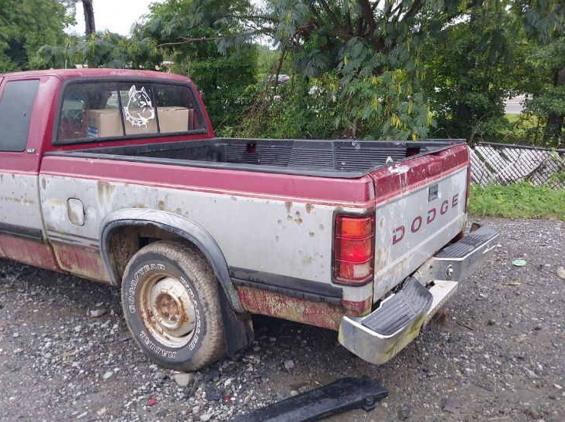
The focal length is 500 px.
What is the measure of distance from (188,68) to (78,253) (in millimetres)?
7258

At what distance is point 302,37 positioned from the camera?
7803 mm

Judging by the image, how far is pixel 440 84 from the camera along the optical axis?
10840 millimetres

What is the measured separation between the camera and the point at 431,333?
12.3 feet

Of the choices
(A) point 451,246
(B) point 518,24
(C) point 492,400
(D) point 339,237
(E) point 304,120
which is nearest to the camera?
(D) point 339,237

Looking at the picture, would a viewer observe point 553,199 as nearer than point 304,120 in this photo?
Yes

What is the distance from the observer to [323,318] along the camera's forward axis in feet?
8.54

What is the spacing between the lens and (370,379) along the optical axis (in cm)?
313

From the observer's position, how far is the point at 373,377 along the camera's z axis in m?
3.20

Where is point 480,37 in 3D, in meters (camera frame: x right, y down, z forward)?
(3.07, -2.68, 7.84)

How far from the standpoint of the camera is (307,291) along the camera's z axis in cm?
257

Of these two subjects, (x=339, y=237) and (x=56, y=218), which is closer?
(x=339, y=237)

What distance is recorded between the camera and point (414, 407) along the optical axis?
2902 mm

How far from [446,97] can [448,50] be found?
172cm

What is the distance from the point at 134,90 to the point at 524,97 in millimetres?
9812

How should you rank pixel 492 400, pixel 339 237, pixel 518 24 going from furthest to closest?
pixel 518 24
pixel 492 400
pixel 339 237

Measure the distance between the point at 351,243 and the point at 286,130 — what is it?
6.65 metres

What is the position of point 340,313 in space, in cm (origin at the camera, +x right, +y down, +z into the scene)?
(30, 52, 254)

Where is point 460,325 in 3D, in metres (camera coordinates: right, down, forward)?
(1.36, 0.88, 3.85)

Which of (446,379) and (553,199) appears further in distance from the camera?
(553,199)

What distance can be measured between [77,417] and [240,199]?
1.55 metres

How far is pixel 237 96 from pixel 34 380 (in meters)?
8.10

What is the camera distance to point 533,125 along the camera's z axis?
11298 millimetres
